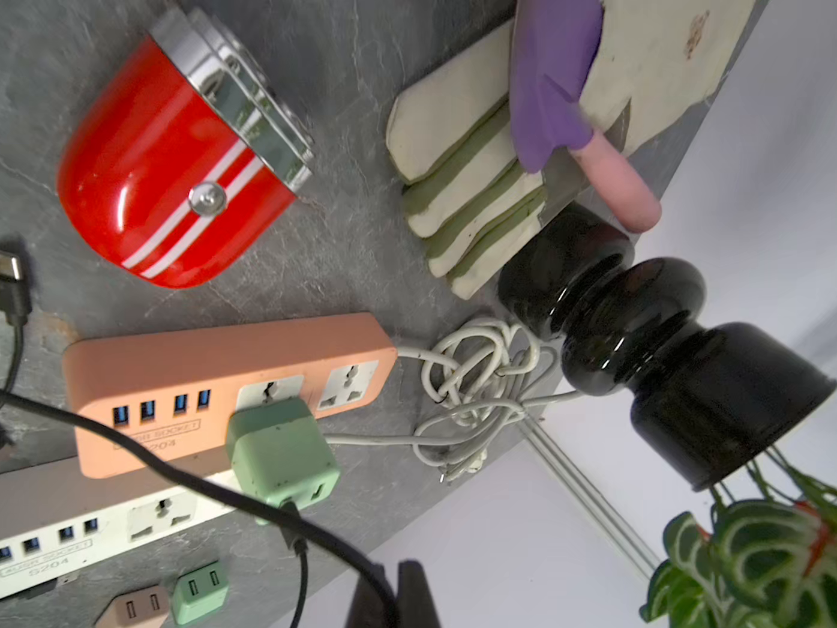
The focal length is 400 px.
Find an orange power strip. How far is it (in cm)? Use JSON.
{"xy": [164, 386], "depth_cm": 16.1}
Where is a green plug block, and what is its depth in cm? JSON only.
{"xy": [200, 589], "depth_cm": 34.9}
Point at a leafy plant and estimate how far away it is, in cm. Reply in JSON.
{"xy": [812, 589], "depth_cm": 14.5}
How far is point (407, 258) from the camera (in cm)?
23.7
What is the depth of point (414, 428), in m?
0.43
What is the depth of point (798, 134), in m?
0.32
